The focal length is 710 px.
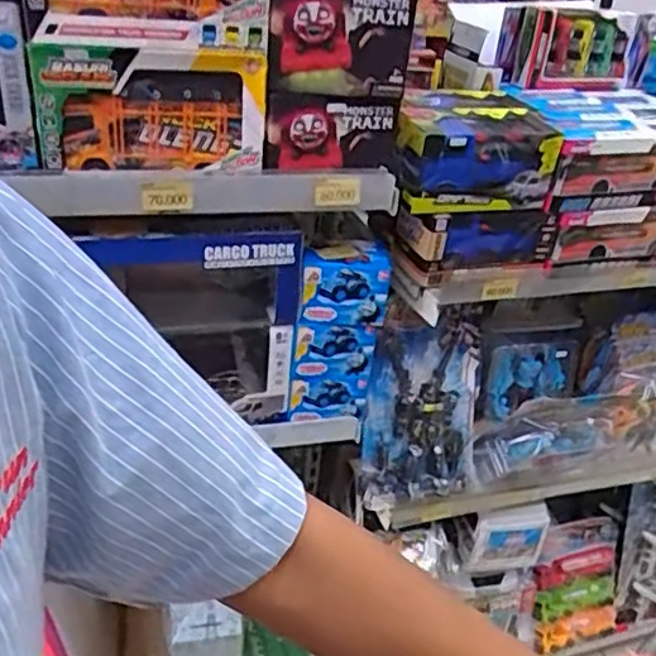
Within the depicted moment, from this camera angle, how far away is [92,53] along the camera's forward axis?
0.673 m

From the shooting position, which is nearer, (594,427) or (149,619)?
(594,427)

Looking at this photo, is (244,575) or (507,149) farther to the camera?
(507,149)

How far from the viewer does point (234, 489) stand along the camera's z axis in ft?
1.123

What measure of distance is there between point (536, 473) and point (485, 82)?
61.4 cm

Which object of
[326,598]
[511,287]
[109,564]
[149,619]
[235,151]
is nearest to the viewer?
[109,564]

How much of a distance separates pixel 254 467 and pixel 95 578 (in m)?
0.092

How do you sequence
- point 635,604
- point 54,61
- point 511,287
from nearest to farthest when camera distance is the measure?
point 54,61 < point 511,287 < point 635,604

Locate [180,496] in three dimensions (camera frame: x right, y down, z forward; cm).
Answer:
(-6.8, 7.7, 32.4)

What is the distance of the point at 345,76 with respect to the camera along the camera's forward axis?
2.400 ft

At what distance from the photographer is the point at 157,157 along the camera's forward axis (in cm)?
74.1

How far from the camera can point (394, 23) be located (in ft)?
2.362

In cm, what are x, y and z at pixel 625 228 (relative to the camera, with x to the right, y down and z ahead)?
(41.1, -13.8, 98.6)

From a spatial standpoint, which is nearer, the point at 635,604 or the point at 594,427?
the point at 594,427

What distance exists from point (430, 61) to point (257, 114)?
0.508 m

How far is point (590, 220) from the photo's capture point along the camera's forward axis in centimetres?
95.2

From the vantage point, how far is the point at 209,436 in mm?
332

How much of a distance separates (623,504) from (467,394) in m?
0.628

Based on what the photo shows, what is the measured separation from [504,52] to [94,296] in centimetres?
99.2

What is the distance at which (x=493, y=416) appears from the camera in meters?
1.230

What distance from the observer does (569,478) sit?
1.190 metres

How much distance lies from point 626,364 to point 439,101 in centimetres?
51.7

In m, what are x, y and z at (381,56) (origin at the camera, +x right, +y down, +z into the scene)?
(0.053, -0.273, 0.721)
